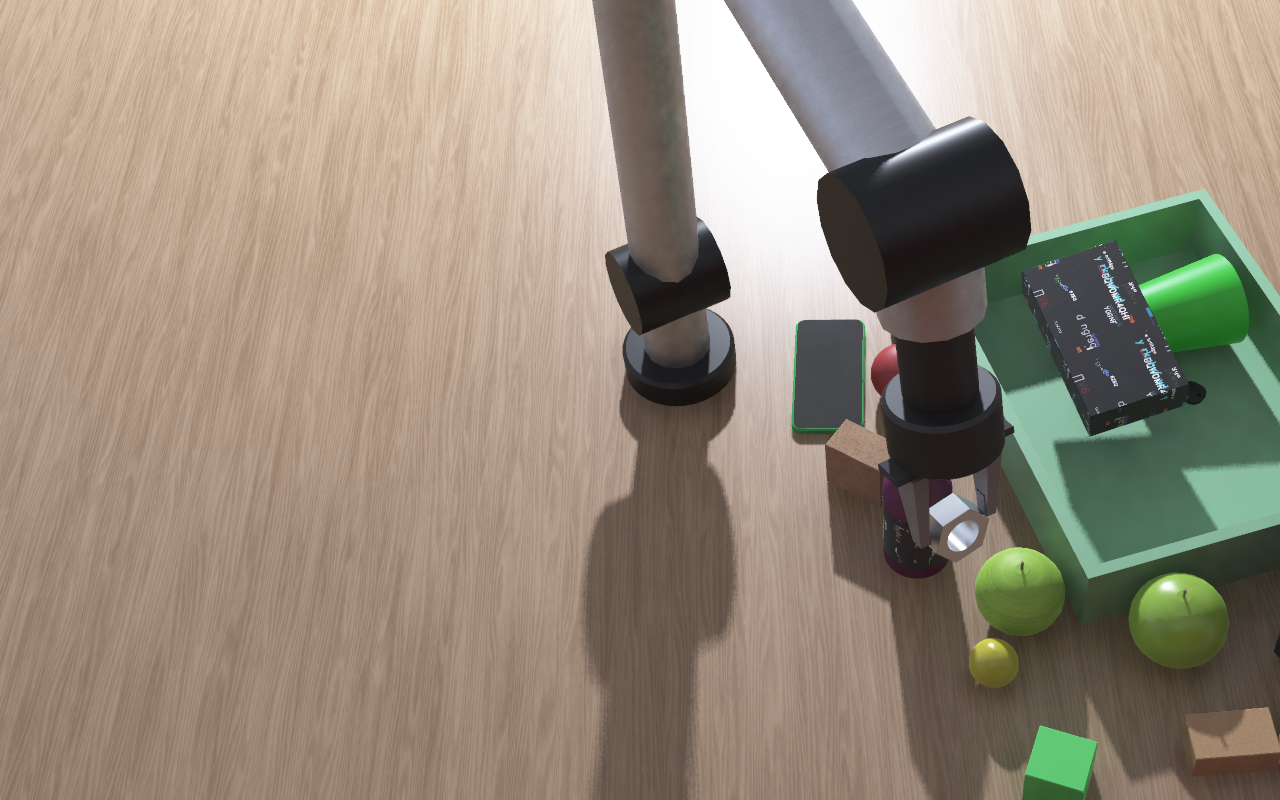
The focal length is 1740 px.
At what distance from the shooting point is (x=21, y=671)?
1660 mm

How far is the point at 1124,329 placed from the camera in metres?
1.628

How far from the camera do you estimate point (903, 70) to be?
206.1cm

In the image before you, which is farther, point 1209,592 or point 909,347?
point 1209,592

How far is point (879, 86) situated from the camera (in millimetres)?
1035

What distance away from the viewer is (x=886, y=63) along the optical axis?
1.050 m

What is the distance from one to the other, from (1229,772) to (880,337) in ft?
1.863

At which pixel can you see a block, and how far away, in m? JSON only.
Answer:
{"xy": [1059, 766], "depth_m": 1.422}

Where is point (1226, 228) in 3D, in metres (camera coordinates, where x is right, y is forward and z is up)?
(0.586, 1.740, 0.171)

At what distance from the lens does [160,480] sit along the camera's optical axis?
1791mm

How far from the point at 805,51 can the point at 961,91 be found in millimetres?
1022

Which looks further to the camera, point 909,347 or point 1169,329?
point 1169,329

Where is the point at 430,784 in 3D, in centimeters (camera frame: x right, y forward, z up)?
(-18.4, 153.3, -33.8)

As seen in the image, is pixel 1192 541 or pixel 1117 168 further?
pixel 1117 168

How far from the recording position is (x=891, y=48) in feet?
6.852

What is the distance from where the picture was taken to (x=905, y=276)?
3.279 ft

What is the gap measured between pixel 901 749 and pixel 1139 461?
38.4 centimetres

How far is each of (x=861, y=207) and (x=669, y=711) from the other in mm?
691
